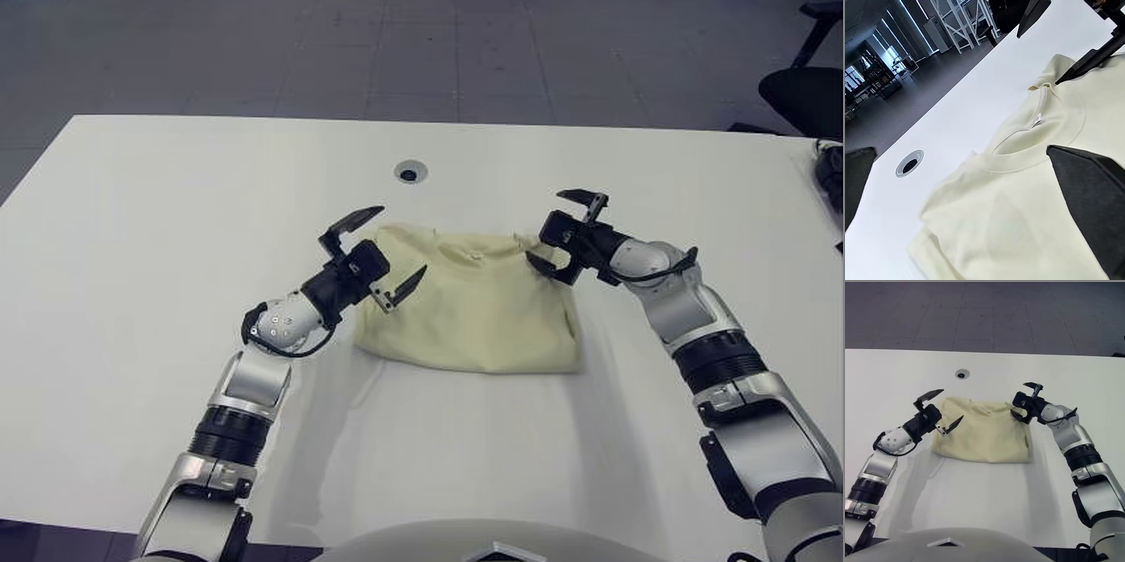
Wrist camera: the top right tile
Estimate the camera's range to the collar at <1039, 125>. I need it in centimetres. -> About 22.2 cm from the camera.
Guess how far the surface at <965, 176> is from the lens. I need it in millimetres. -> 221 mm, roughly.
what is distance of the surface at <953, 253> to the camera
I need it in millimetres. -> 158 mm, roughly.
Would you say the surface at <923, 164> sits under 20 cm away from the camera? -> No
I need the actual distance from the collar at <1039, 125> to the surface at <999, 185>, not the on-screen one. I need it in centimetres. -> Just about 9.1 cm.
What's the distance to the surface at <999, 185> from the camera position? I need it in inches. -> The camera is 7.4 in from the surface at <999, 185>.
